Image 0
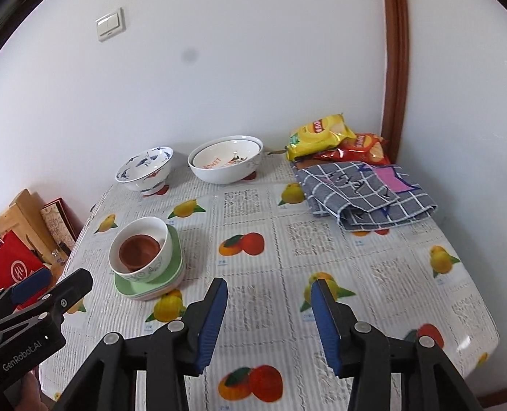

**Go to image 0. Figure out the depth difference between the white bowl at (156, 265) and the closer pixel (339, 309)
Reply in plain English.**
Depth difference is 22.7 centimetres.

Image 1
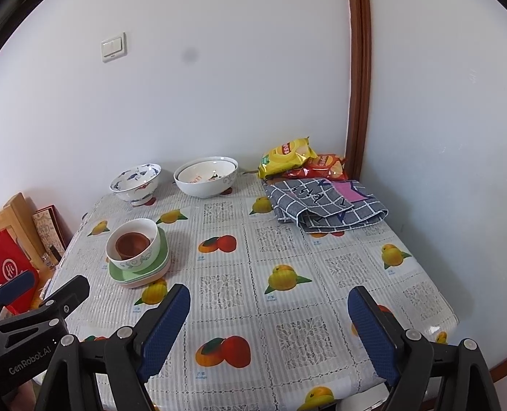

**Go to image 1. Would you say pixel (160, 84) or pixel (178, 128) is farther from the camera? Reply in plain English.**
Pixel (178, 128) is farther.

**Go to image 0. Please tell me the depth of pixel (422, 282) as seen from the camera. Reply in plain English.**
Depth: 27.6 centimetres.

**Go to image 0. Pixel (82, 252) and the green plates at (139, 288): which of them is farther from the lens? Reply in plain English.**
Pixel (82, 252) is deeper.

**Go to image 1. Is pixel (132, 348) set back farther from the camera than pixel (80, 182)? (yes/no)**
No.

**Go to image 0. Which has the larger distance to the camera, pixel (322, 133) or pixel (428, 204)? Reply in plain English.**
Pixel (322, 133) is further away.

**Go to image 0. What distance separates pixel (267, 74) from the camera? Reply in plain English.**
55.0 centimetres, roughly.

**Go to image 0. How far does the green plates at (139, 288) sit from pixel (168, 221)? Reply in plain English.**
Roughly 19.1 centimetres in a straight line.

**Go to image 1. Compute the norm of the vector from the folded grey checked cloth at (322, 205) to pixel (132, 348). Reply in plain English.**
Estimated: 51.3 centimetres.

